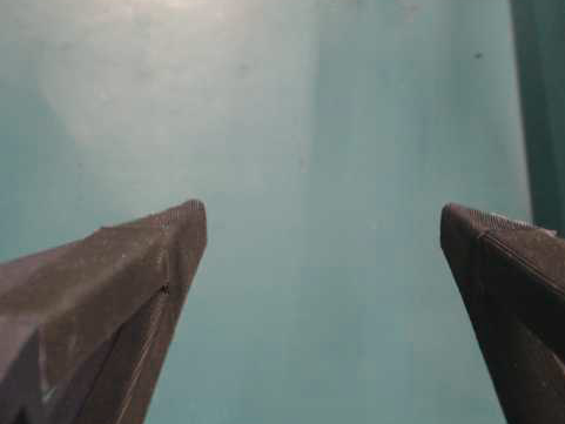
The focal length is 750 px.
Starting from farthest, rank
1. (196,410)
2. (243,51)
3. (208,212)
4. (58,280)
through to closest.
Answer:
(243,51) > (208,212) > (196,410) > (58,280)

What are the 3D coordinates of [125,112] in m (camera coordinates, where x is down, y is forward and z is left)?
(-0.046, 0.342, 0.072)

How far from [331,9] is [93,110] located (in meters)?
0.14

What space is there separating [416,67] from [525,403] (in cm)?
26.5

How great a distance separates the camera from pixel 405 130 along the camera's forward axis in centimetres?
34.3

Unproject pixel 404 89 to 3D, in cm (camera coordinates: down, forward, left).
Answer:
(-5.9, 35.8, -5.9)

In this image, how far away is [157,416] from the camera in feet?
0.86

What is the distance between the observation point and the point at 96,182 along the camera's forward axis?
0.32 metres

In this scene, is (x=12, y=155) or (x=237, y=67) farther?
(x=237, y=67)

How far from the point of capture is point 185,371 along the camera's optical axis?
271mm

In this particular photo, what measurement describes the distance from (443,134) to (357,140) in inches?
1.60

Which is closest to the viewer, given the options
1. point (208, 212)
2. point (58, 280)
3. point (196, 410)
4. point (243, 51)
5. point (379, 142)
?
point (58, 280)

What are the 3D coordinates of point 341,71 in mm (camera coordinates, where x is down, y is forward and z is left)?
(-69, 364, -29)

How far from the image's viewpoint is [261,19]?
0.38 meters

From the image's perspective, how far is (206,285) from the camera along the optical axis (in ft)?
0.96

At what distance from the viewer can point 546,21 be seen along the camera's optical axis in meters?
0.39

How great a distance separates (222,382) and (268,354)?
2.0 centimetres

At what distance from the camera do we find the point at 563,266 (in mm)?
111

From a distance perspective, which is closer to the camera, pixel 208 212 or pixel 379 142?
pixel 208 212

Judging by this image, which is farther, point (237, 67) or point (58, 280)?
point (237, 67)

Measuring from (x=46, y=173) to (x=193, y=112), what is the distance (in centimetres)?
7.0

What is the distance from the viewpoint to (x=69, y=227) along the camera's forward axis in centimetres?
30.4

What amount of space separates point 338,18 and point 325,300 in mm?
167
